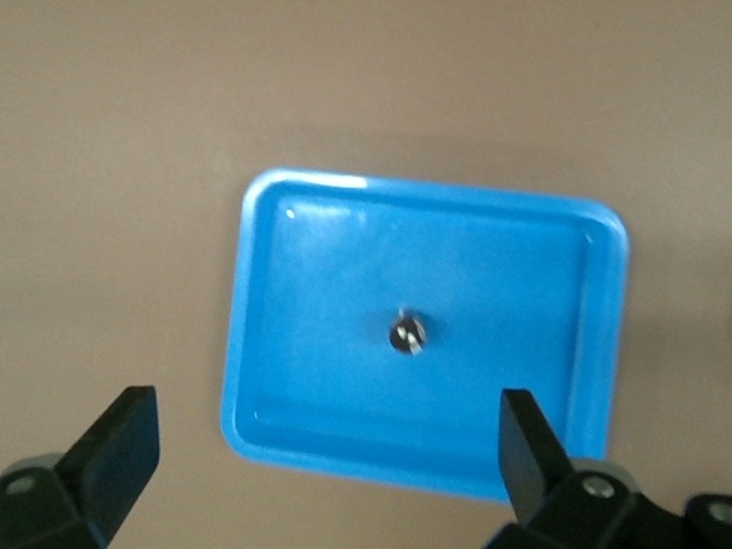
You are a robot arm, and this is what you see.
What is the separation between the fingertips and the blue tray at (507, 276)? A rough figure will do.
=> Approximately 38 centimetres.
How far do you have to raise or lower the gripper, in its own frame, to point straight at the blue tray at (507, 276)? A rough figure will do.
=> Down 4 centimetres.
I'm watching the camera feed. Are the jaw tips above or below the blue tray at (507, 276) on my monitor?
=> Below.
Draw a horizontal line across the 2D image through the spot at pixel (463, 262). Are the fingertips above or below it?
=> Below.
